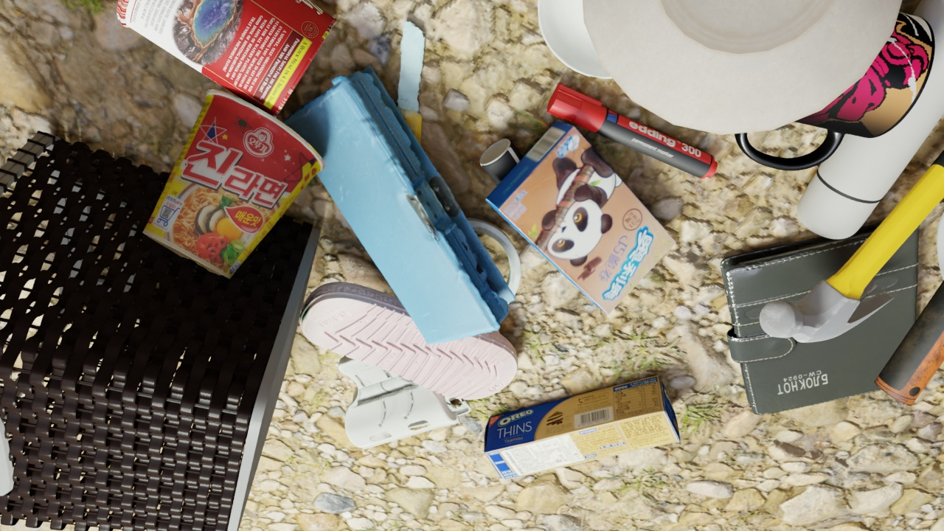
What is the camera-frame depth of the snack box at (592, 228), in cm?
55.9
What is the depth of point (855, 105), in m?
0.428
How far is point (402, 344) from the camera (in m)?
0.632
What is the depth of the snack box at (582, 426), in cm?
74.8
